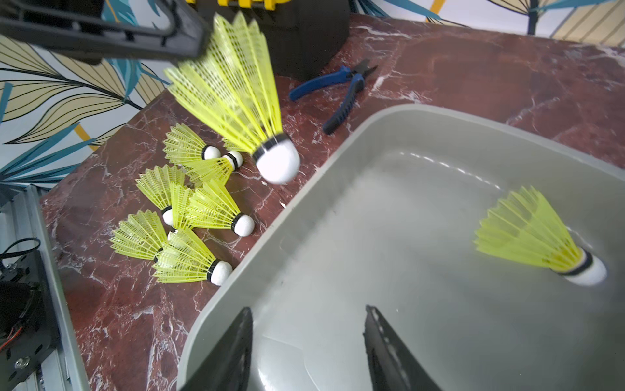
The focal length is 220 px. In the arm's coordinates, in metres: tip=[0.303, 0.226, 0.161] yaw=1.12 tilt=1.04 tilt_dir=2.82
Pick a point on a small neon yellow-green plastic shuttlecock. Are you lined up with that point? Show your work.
Small neon yellow-green plastic shuttlecock: pixel (187, 262)
Where the gripper would land, going straight down: (340, 330)
Offset right in the image ≈ -0.181 m
Offset up in the image ≈ 0.067 m
Image right, in the arm's axes = (cos(yaw), sin(yaw)) = (cos(1.12), sin(1.12)) = (0.436, 0.900)
Image up, in the arm's axes = (-sin(yaw), cos(yaw)) = (-0.900, 0.436)
Move = offset right * image right + offset up * image up = -0.181 * (0.436, 0.900) + 0.067 * (-0.900, 0.436) = (-0.139, -0.134) m
New position = tip + move = (0.303, 0.226) + (-0.139, -0.134) = (0.164, 0.092) m
Distance to move = sqrt((-0.139)^2 + (-0.134)^2) = 0.193 m
Lined up (within 0.02 m)? 0.193 >= 0.02, so no
